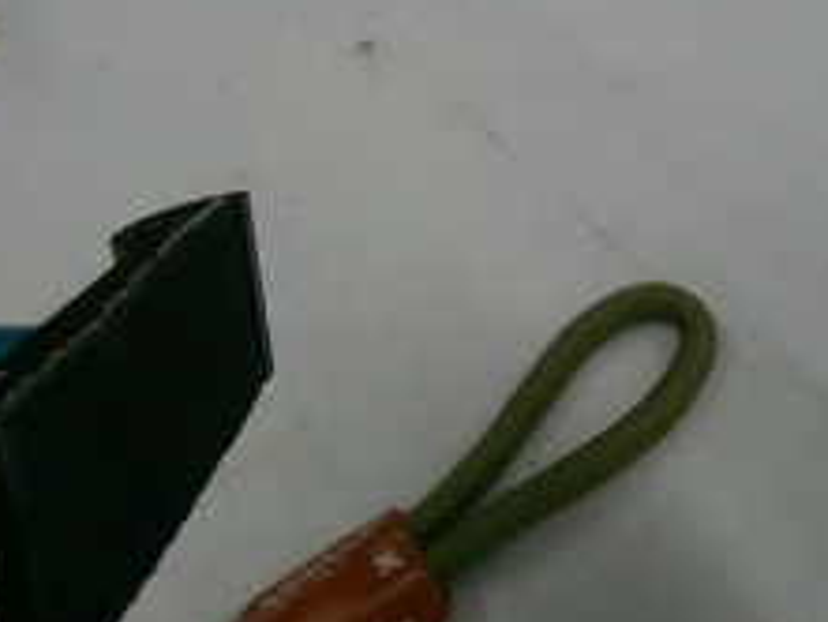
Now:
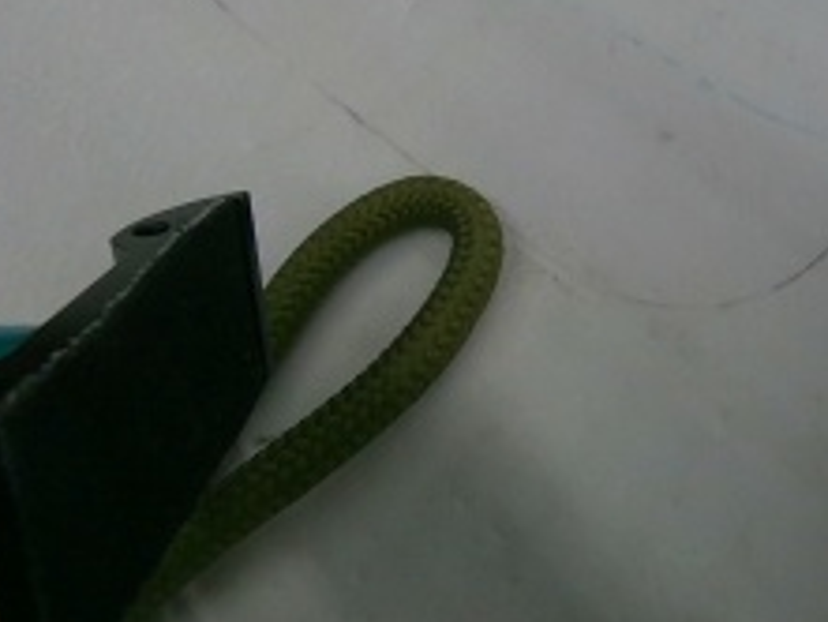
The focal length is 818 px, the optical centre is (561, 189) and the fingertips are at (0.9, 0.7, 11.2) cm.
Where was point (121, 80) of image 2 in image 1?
[419, 188]
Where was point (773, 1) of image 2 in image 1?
out of view
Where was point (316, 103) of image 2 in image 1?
[568, 219]
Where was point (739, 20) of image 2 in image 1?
out of view
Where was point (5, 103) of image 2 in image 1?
[331, 196]
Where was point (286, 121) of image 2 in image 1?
[547, 231]
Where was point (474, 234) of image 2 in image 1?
[700, 330]
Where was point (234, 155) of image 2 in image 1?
[507, 254]
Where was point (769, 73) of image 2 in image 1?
out of view
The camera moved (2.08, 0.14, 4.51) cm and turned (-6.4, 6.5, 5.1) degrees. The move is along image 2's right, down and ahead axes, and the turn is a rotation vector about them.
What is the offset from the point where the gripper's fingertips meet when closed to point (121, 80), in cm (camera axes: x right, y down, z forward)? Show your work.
Match in image 1: (419, 188)
Lens distortion: small
With the camera's turn undone = (419, 188) rotated by (6.4, -6.5, -5.1) degrees = (316, 112)
Disparity in x = 316 − 121 = 195 px
Pixels from centre = 316 − 561 = -245 px
Depth = (focal length × move right − pixels from centre × move ahead) ÷ disparity = (818 × 2.08 − (-245) × 4.51) ÷ 195 = (1701.44 − (-1104.95)) ÷ 195 = 2806.39 ÷ 195 = 14.4 cm
Right of the camera = (x − centre x) × depth ÷ focal length = (121 − 561) × 14.4 ÷ 818 = -7.7 cm
Down from the camera = (y − centre y) × depth ÷ focal length = (80 − 189) × 14.4 ÷ 818 = -1.9 cm
From the fingertips = (right, down, depth) − fingertips = (-7.7, -1.9, 14.4) − (0.9, 0.7, 11.2) = (-8.6, -2.6, 3.2) cm
Would closing now pinch that exact spot? no
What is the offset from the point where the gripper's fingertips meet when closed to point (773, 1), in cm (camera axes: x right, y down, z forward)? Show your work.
Match in image 1: out of view, so can't triangulate
Estimated depth ≈ 12.7 cm
Right of the camera = (x − centre x) × depth ÷ focal length = (773 − 561) × 12.7 ÷ 818 = 3.3 cm
Down from the camera = (y − centre y) × depth ÷ focal length = (1 − 189) × 12.7 ÷ 818 = -2.9 cm
From the fingertips = (right, down, depth) − fingertips = (3.3, -2.9, 12.7) − (0.9, 0.7, 11.2) = (2.4, -3.6, 1.5) cm
Would closing now pinch that exact spot? no
